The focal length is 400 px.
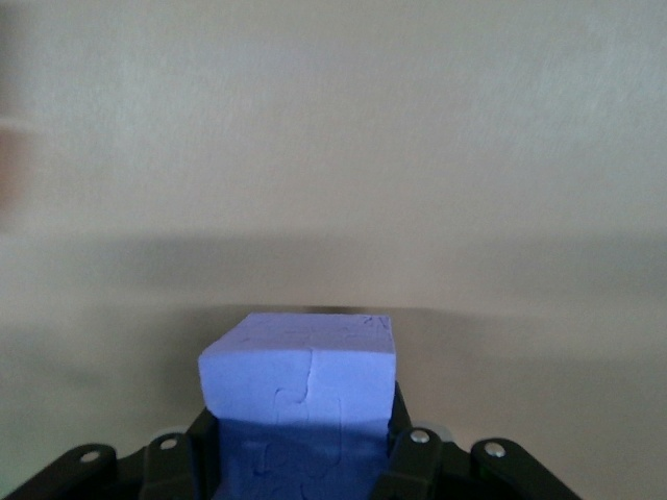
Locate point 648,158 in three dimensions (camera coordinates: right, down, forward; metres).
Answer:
(0.147, -0.044, 0.188)

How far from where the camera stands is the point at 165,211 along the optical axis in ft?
0.737

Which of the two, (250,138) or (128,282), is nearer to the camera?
(250,138)

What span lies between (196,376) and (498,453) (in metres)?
0.186

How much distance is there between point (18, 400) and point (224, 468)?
0.221 meters

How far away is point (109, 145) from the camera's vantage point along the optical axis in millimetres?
223

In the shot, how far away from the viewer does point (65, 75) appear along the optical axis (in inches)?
8.64

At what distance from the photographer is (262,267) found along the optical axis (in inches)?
8.75

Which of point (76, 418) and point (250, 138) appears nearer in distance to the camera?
point (250, 138)

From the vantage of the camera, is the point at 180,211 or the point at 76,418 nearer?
the point at 180,211

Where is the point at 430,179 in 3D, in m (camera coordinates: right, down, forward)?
(0.048, -0.036, 0.203)

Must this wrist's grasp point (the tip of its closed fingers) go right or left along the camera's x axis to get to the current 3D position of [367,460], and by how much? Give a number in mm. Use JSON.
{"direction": "right", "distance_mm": 20}

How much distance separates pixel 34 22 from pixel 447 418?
0.312 meters

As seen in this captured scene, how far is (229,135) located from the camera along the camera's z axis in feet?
0.697

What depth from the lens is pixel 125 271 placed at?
23.4 cm

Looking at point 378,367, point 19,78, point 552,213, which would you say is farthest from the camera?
point 19,78

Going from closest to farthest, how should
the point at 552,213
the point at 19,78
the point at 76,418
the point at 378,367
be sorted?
the point at 378,367, the point at 552,213, the point at 19,78, the point at 76,418

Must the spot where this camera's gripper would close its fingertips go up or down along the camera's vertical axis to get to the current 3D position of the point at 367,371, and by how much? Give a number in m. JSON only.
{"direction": "up", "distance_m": 0.025}

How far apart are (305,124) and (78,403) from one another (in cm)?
22.5

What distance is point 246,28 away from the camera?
202 millimetres

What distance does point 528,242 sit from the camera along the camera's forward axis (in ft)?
0.661

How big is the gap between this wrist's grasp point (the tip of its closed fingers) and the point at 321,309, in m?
0.064

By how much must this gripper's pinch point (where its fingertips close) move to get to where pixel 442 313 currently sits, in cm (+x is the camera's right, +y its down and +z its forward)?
(6.7, -2.7, 4.9)

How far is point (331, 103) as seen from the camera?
0.665 feet

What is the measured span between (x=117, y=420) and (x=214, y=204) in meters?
0.154

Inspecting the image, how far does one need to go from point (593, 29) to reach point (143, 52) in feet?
0.725

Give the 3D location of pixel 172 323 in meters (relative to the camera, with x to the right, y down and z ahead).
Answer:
(-0.096, 0.042, 0.236)
